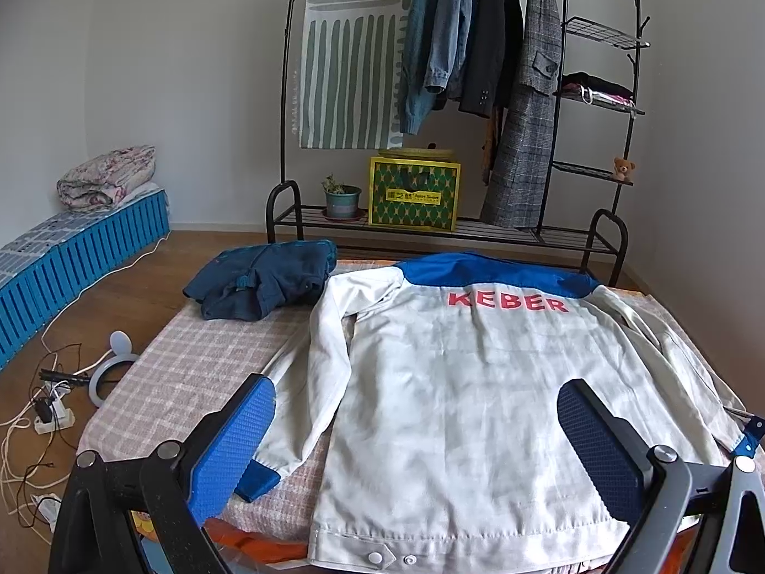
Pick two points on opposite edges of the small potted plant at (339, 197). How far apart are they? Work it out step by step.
Actual size ≈ 13.1 cm
Edges: (325, 196), (358, 199)
Apparent size = √((358 - 325)² + (199 - 196)²) = 33 px
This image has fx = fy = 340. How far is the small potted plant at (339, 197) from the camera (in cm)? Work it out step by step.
Distance = focal length · actual size / apparent size = 340 · 13.1 / 33 = 135.0 cm
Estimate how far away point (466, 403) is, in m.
0.42
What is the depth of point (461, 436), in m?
0.37
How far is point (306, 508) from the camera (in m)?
0.29
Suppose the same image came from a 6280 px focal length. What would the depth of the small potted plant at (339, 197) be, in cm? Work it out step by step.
Distance = focal length · actual size / apparent size = 6280 · 13.1 / 33 = 2493.0 cm
